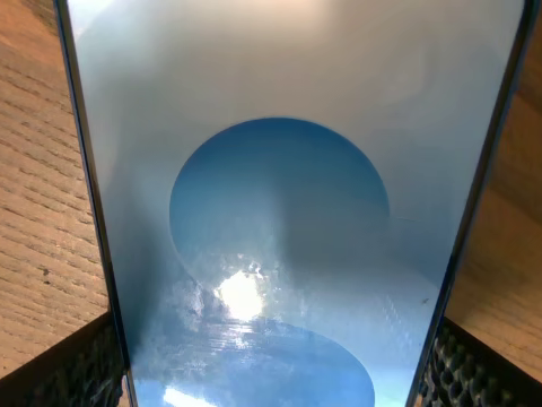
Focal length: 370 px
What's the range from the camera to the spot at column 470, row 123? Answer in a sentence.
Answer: In camera coordinates, the spot at column 470, row 123 has a depth of 7 centimeters.
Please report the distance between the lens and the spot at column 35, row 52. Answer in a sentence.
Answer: Seen from the camera, the spot at column 35, row 52 lies at a depth of 7 centimeters.
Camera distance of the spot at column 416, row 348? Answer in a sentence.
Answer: The spot at column 416, row 348 is at a depth of 9 centimeters.
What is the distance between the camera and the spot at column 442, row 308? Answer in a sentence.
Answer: From the viewpoint of this photo, the spot at column 442, row 308 is 8 centimeters away.
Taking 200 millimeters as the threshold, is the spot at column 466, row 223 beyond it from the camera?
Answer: No.
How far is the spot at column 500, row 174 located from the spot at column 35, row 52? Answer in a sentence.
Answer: The straight-line distance between the spot at column 500, row 174 and the spot at column 35, row 52 is 10 centimeters.
